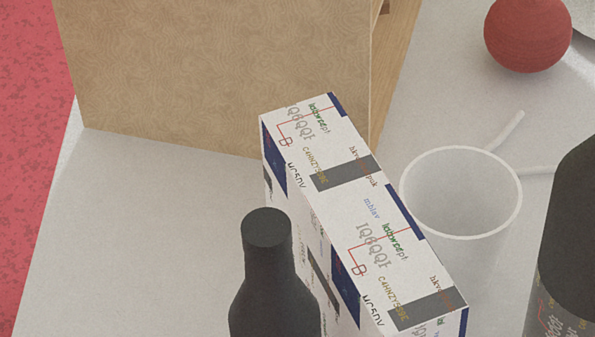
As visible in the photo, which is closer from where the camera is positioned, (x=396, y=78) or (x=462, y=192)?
(x=462, y=192)

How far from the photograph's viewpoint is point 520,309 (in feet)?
2.956

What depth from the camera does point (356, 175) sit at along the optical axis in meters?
0.792

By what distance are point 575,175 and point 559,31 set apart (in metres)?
0.391

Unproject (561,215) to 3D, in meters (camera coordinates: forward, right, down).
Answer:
(0.670, 0.154, 0.027)

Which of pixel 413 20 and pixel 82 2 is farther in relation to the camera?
pixel 413 20

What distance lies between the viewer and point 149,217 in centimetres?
97.5

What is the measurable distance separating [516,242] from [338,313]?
8.45 inches

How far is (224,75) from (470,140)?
0.233m

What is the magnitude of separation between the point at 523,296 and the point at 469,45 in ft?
0.955

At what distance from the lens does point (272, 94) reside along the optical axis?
0.946 m

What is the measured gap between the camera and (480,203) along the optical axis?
90.7cm

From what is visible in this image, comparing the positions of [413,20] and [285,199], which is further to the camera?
[413,20]

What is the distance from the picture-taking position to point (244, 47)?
914 mm

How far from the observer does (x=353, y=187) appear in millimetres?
785

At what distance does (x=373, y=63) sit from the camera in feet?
3.543

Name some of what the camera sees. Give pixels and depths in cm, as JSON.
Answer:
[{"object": "cup", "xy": [463, 208], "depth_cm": 92.0}]

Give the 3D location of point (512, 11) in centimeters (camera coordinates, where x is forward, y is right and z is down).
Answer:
(102.7, 19.2, -14.0)
